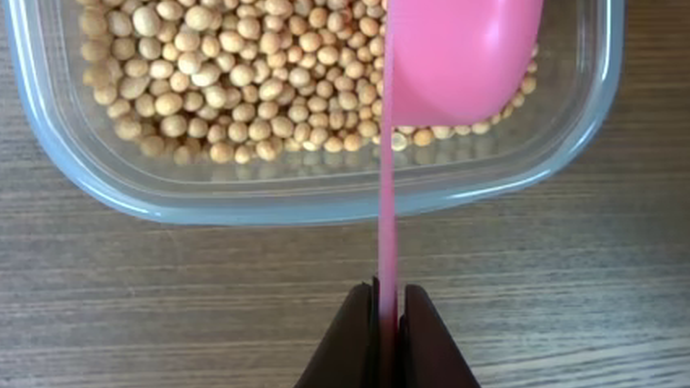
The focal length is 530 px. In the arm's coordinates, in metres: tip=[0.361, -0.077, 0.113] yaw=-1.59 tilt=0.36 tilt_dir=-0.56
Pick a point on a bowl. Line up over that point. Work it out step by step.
Bowl: pixel (314, 189)
Spot straight below the gripper: (352, 217)
Gap right in the picture ≈ -0.010 m
Gap up in the picture ≈ 0.008 m
Picture right, in the arm's axes = (cos(yaw), sin(yaw)) = (cos(-1.59), sin(-1.59)) = (-0.019, -1.000)
Picture up, in the arm's axes = (-sin(yaw), cos(yaw)) = (1.000, -0.019)
Move = gap right × picture right + gap up × picture up = -0.010 × (-0.019, -1.000) + 0.008 × (1.000, -0.019) = (0.008, 0.010) m
New position = tip + move = (0.361, -0.077) + (0.008, 0.010) = (0.369, -0.067) m
Distance to move = √(0.008² + 0.010²) = 0.013 m
Lined up before moving (within 0.02 m)? 0.013 < 0.02, so yes
